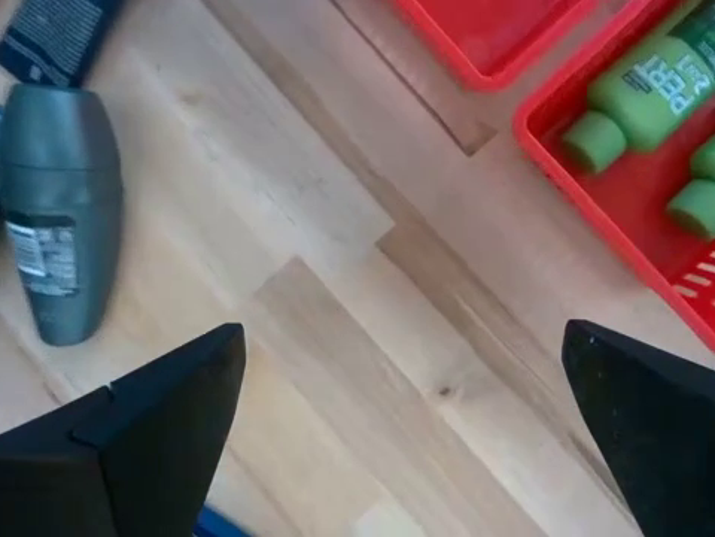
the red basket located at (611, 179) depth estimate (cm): 20.7
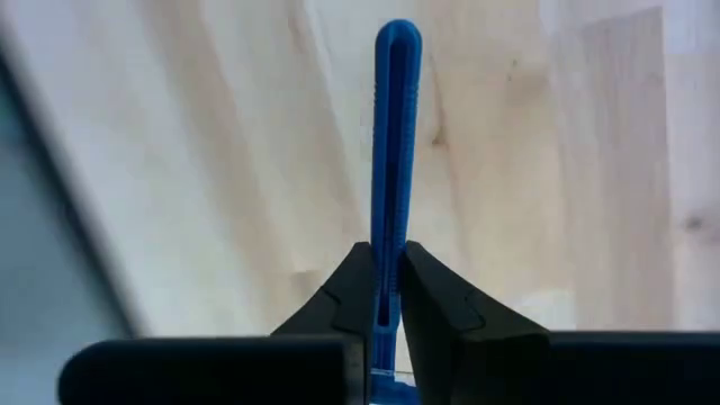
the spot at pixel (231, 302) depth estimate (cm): 18.8
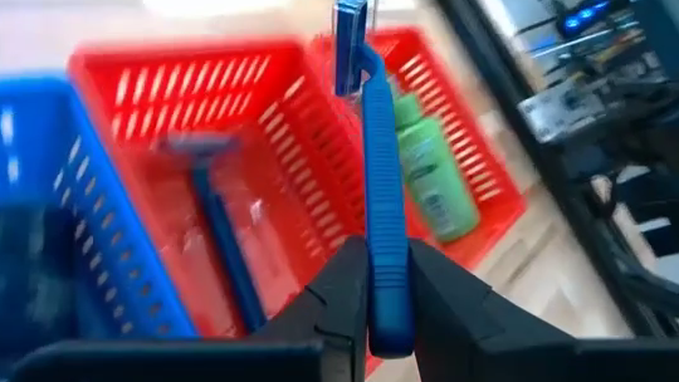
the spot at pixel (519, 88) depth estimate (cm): 46.8
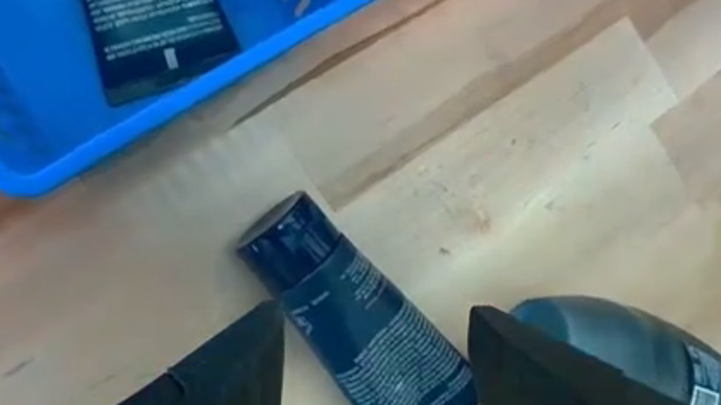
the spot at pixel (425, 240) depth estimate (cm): 20.5
